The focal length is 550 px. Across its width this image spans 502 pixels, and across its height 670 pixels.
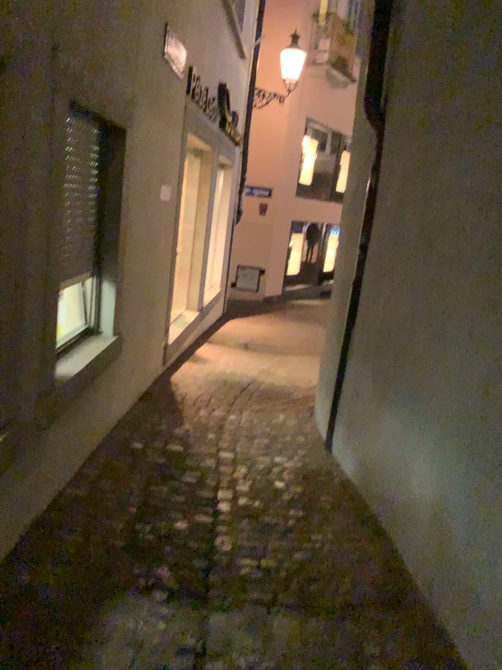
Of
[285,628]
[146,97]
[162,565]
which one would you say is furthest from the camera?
[146,97]

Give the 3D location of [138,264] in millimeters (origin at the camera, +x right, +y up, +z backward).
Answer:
(-775, 440, -3854)

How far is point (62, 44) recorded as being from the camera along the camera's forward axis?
1976 millimetres

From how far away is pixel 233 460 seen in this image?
3443mm

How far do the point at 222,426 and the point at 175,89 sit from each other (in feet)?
8.42

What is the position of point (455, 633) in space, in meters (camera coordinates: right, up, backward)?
(0.67, -1.00, -1.82)

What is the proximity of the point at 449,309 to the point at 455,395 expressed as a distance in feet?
1.12

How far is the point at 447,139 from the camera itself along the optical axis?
2234mm

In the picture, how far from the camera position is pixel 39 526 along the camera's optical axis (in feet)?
7.76

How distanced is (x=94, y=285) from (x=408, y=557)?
2109 millimetres

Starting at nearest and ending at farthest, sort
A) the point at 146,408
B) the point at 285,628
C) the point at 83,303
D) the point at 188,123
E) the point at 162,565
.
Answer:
the point at 285,628, the point at 162,565, the point at 83,303, the point at 146,408, the point at 188,123

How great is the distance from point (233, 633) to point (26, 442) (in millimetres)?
1004

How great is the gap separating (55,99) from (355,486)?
243cm

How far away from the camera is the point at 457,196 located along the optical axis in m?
2.15

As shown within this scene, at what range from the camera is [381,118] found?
3.10 m

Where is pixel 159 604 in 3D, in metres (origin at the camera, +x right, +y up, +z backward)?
(-0.33, -1.00, -2.00)

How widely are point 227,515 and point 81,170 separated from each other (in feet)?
5.94

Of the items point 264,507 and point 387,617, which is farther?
point 264,507

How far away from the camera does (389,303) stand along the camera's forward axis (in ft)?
9.32

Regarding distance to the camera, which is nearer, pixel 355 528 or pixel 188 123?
pixel 355 528

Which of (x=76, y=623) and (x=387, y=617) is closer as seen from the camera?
(x=76, y=623)

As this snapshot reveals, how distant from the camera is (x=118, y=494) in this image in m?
2.76

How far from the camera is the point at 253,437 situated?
393 centimetres
